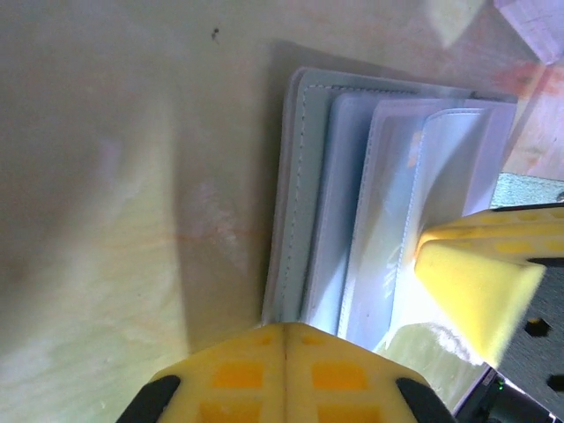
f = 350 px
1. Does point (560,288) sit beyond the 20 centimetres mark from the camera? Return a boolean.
False
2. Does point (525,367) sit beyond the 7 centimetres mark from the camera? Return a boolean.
True
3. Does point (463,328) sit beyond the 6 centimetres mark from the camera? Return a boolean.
True
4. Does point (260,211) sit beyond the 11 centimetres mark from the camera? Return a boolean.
False
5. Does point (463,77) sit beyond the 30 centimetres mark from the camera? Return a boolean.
False
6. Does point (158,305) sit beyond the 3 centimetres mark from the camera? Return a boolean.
True
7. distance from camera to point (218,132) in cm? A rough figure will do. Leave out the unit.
7
